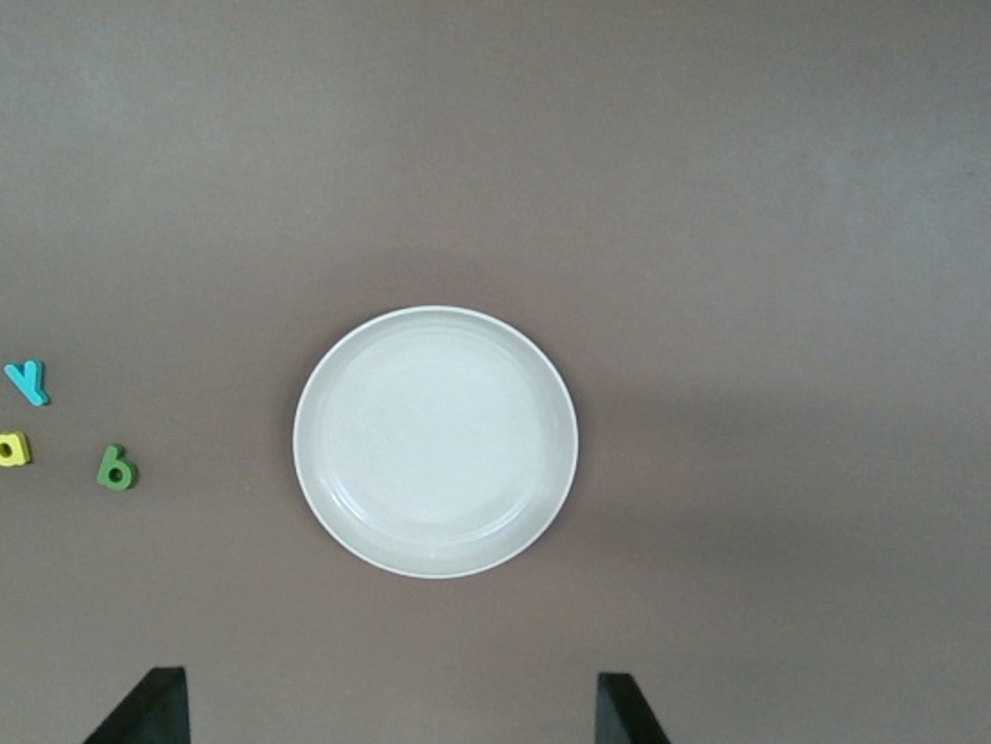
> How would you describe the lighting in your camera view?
Soft, dim and uneven
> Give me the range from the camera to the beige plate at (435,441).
0.505 m.
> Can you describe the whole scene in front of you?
A round, pale, empty plate sits near the middle of a plain brownish-grey surface. Three small letter-shaped pieces in blue, yellow and green lie at the left, with the yellow one cut off by the edge of the view. Two dark gripper fingers show at the bottom.
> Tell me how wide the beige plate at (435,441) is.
0.201 m.
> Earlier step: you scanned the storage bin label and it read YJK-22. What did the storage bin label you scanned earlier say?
The storage bin label read YJK-22.
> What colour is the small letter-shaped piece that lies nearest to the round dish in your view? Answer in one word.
Green
